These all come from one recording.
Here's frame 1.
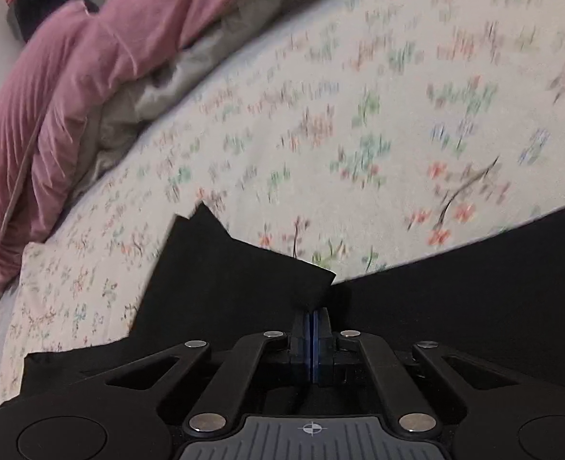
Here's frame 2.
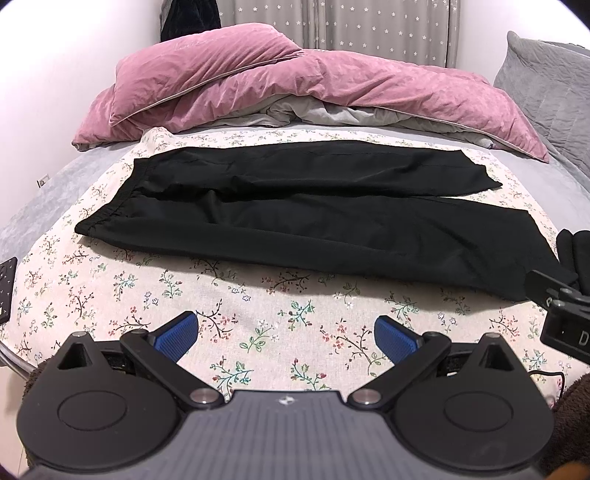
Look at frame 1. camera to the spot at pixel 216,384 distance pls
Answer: Approximately 71 mm.
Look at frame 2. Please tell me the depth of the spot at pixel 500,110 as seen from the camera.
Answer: Approximately 630 mm.
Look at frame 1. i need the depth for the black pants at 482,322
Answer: Approximately 120 mm.
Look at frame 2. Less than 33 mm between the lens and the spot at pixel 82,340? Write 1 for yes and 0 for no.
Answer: 0
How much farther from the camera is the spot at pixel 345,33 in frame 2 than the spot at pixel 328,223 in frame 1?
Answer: 1472 mm.
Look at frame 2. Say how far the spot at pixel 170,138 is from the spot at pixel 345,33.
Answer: Approximately 1951 mm.
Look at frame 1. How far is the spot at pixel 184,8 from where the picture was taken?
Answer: Approximately 465 mm.
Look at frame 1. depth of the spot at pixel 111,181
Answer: Approximately 556 mm.
